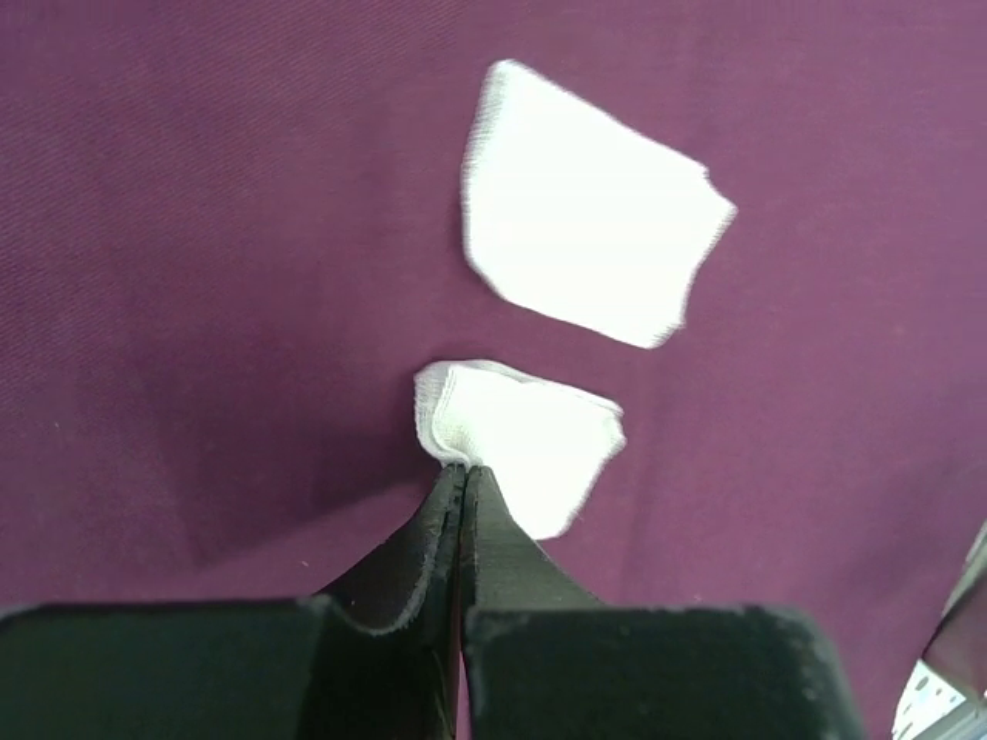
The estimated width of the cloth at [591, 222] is 5 centimeters.
